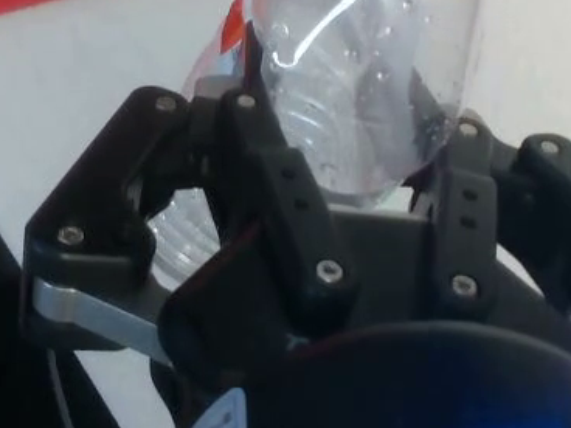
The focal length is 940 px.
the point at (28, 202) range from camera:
729 mm
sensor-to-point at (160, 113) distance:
182 mm
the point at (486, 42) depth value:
607 mm
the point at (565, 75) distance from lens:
619 mm
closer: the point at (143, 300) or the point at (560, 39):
the point at (143, 300)
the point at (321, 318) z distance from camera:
138 mm
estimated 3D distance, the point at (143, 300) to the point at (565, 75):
516 mm
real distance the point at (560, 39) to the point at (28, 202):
404 mm
